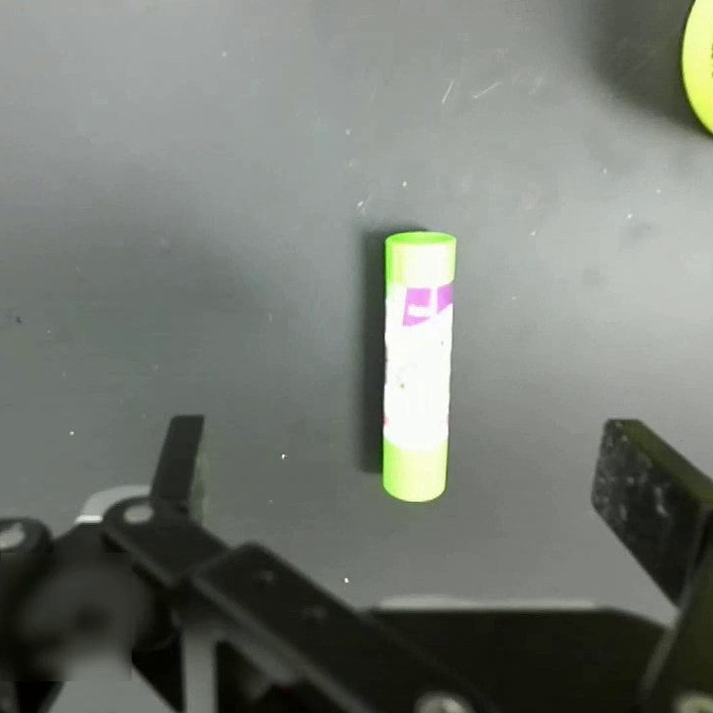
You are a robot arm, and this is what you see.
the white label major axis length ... 6.6 centimeters
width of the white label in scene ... 2.4 centimeters
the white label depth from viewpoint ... 28.3 centimeters
